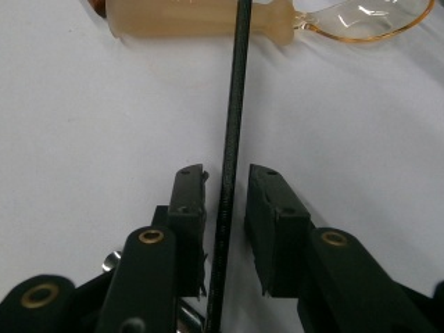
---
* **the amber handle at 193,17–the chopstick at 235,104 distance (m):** 0.046
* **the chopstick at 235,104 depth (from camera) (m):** 0.111
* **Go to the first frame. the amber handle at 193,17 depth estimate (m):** 0.126
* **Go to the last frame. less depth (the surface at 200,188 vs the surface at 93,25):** surface at 200,188
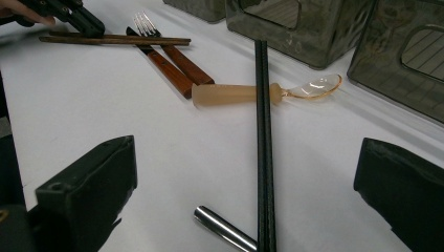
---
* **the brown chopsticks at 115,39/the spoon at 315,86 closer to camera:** spoon
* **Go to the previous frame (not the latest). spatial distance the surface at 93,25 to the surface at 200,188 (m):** 0.106
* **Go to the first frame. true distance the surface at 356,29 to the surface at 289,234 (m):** 0.108
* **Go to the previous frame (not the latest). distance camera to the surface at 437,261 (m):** 0.108
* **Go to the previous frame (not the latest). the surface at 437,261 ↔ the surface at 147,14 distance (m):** 0.142
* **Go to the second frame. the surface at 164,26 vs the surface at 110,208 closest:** surface at 110,208
